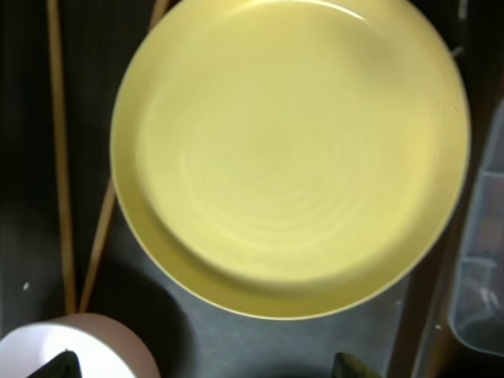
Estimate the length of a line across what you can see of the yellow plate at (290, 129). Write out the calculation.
Real size: about 18.9 cm
Opposite edges: (111, 158), (466, 158)
Size in pixels = 466 - 111 = 355 px
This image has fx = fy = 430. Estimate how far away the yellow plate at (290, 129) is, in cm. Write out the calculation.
Distance = focal length * real size / size in pixels = 430 * 18.9 / 355 = 22.9 cm
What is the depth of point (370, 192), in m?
0.23
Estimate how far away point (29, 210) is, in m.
0.30
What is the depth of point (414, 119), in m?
0.22
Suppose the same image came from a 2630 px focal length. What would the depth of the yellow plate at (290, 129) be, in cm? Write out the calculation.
Distance = focal length * real size / size in pixels = 2630 * 18.9 / 355 = 140.0 cm
